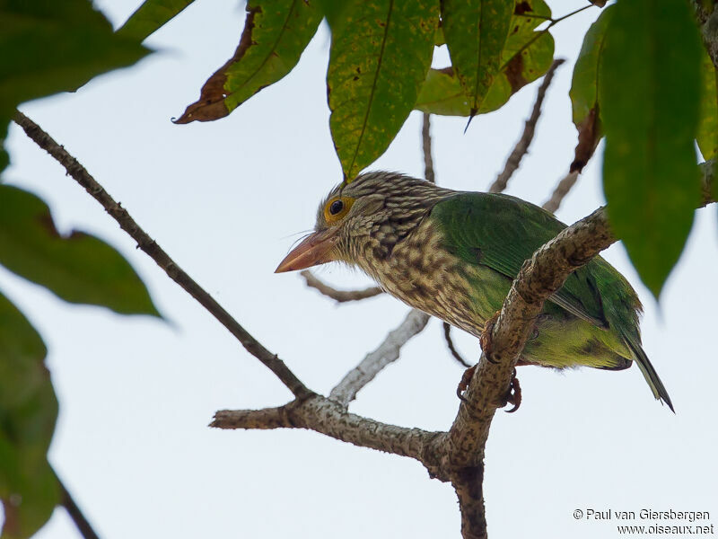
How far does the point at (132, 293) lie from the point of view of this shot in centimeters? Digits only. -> 37.9
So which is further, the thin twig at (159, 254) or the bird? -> bird
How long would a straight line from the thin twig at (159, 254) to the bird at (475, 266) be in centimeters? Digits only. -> 20.8
